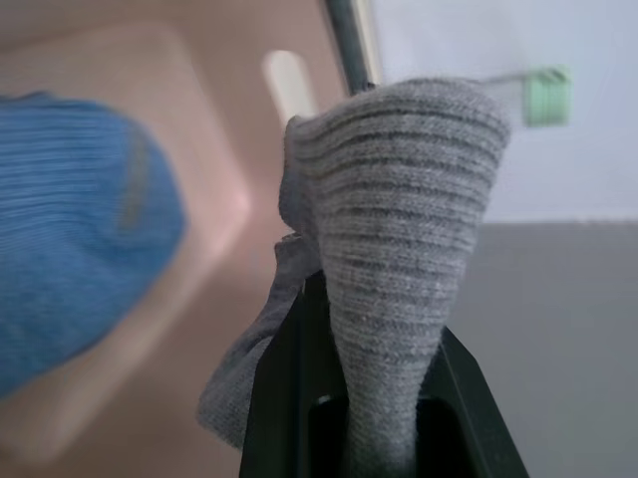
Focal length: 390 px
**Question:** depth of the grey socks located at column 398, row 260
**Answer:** 5.2 cm

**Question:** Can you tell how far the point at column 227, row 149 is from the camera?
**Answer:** 27.7 cm

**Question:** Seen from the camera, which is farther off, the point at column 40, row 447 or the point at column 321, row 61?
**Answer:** the point at column 321, row 61

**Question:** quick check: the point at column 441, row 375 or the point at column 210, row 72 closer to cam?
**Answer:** the point at column 441, row 375

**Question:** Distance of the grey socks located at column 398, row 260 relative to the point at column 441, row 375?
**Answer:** 2.3 cm

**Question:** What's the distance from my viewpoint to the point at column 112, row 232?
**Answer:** 16.4 cm

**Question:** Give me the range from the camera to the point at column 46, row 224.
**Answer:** 13.6 cm

